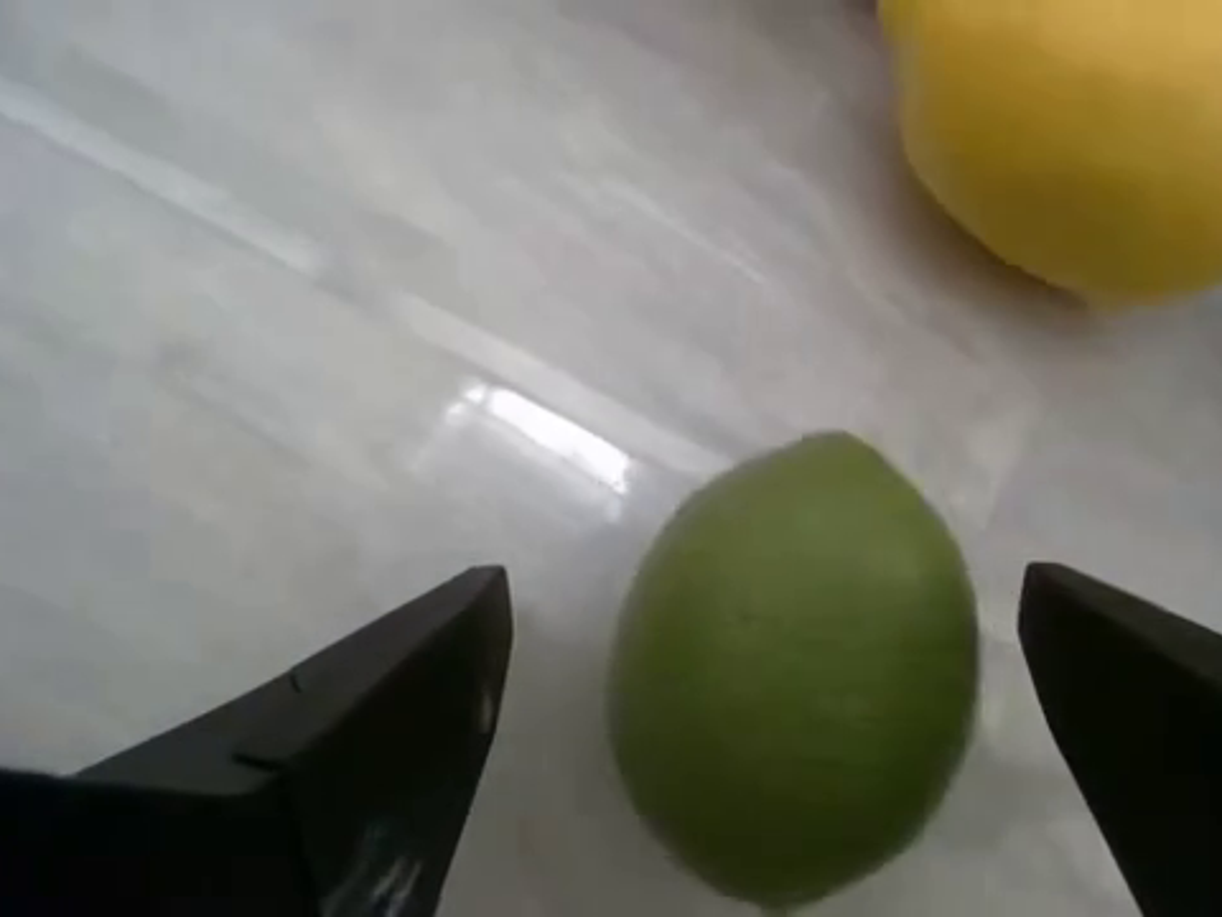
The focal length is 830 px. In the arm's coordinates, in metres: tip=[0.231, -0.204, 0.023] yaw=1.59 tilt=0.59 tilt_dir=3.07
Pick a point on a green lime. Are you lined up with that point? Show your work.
Green lime: pixel (795, 666)
Going straight down, the gripper lands at: (764, 605)
Error right in the picture ≈ 0.002 m
Error up in the picture ≈ -0.008 m
Picture right, in the arm's axes = (cos(yaw), sin(yaw)) = (cos(1.59), sin(1.59)) = (-0.019, 1.000)
Picture up, in the arm's axes = (-sin(yaw), cos(yaw)) = (-1.000, -0.019)
Move = error right × picture right + error up × picture up = 0.002 × (-0.019, 1.000) + (-0.008) × (-1.000, -0.019) = (0.008, 0.002) m
Goal = tip + move = (0.231, -0.204) + (0.008, 0.002) = (0.239, -0.202) m
Length of the move = √(0.008² + 0.002²) = 0.008 m
Lined up (within 0.02 m)? 0.008 < 0.02, so yes
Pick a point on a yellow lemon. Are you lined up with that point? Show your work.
Yellow lemon: pixel (1129, 128)
Going straight down, the gripper lands at: (764, 605)
Error right in the picture ≈ 0.051 m
Error up in the picture ≈ 0.066 m
Picture right, in the arm's axes = (cos(yaw), sin(yaw)) = (cos(1.59), sin(1.59)) = (-0.019, 1.000)
Picture up, in the arm's axes = (-sin(yaw), cos(yaw)) = (-1.000, -0.019)
Move = error right × picture right + error up × picture up = 0.051 × (-0.019, 1.000) + 0.066 × (-1.000, -0.019) = (-0.067, 0.050) m
Goal = tip + move = (0.231, -0.204) + (-0.067, 0.050) = (0.164, -0.154) m
Length of the move = √((-0.067)² + 0.050²) = 0.084 m
Lined up (within 0.02 m)? 0.084 ≥ 0.02, so no
